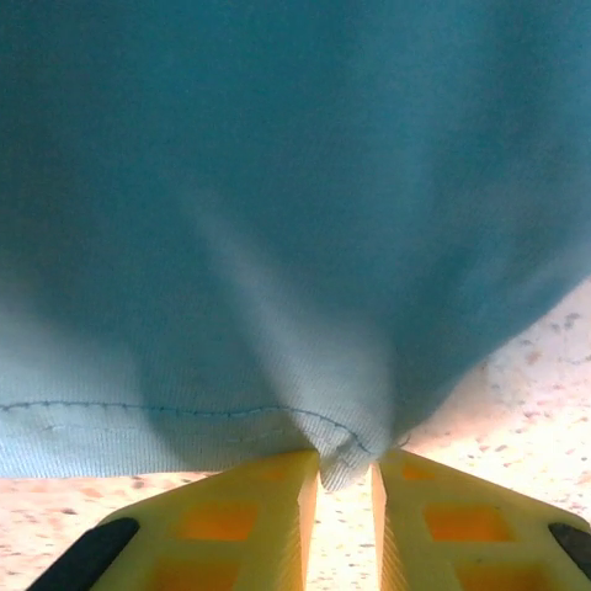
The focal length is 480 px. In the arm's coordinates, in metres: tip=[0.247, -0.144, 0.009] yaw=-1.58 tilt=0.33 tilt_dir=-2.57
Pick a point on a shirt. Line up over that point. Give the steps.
Shirt: at (312, 185)
Spot straight below the gripper: (342, 470)
Gap right in the picture ≈ -0.003 m
Gap up in the picture ≈ 0.061 m
Picture right, in the arm's axes = (cos(yaw), sin(yaw)) = (cos(-1.58), sin(-1.58)) = (-0.009, -1.000)
Picture up, in the arm's axes = (-sin(yaw), cos(yaw)) = (1.000, -0.009)
Move = gap right · picture right + gap up · picture up = -0.003 · (-0.009, -1.000) + 0.061 · (1.000, -0.009) = (0.061, 0.002) m
Goal = tip + move = (0.247, -0.144) + (0.061, 0.002) = (0.308, -0.142) m
Distance to move = √(0.061² + 0.002²) = 0.061 m
Lined up already (within 0.02 m)? 0.061 ≥ 0.02, so no
